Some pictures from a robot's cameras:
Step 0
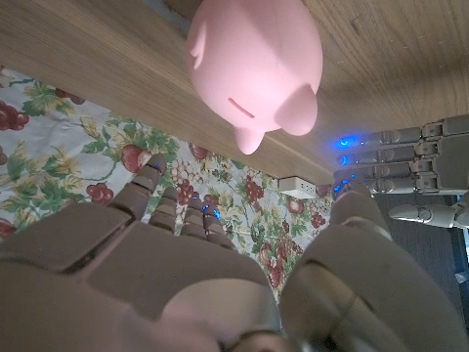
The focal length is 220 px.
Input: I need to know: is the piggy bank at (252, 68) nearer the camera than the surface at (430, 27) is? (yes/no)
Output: Yes
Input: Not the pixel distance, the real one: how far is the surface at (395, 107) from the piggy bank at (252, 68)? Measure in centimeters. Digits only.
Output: 33.2
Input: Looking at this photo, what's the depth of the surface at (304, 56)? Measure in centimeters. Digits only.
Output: 18.6
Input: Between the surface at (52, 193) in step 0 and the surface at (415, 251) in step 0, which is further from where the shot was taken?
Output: surface at (415, 251) in step 0
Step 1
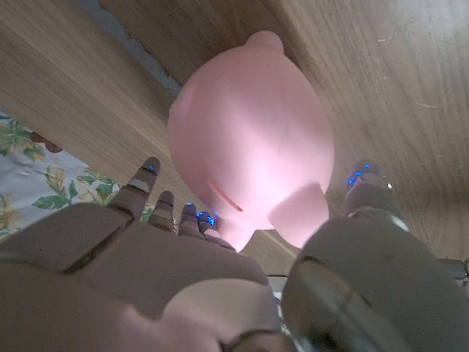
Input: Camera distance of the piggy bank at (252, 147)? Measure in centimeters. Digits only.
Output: 12.2
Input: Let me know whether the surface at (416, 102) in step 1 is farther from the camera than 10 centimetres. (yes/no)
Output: Yes
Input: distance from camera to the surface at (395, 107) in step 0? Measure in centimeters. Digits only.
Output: 38.1
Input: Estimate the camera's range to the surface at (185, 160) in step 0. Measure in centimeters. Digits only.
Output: 53.1
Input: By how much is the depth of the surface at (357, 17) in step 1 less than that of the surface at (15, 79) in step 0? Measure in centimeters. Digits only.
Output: 19.1
